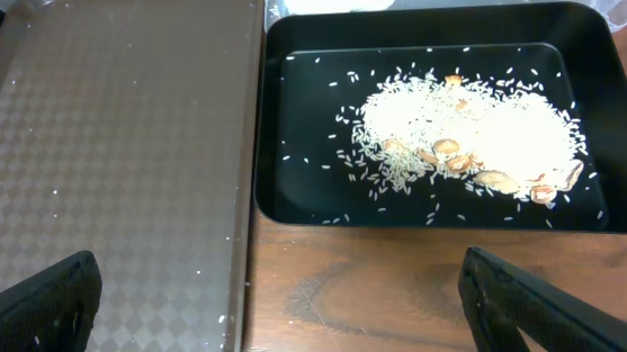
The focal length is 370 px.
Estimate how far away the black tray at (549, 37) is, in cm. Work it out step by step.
Actual size ≈ 18.1 cm
Opposite edges: (444, 226), (450, 9)
Size in the image = √((450 - 444)² + (226 - 9)²) = 217 px
Depth = focal length × actual size / size in the image = 370 × 18.1 / 217 = 30.9 cm
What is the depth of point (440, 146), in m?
0.299
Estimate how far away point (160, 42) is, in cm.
38.3
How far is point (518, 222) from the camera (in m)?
0.272
